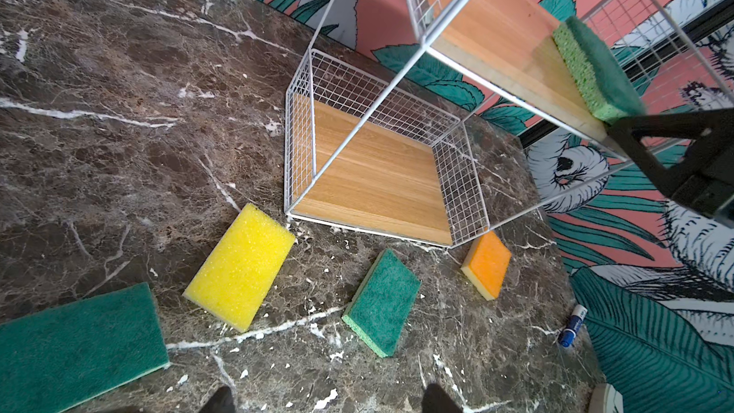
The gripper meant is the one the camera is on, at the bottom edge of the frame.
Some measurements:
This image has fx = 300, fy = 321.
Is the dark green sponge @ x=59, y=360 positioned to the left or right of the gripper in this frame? Left
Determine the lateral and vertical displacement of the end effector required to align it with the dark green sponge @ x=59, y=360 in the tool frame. Left: 19.5 cm, down: 9.4 cm
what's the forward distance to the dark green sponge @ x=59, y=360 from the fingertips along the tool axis 10.0 cm
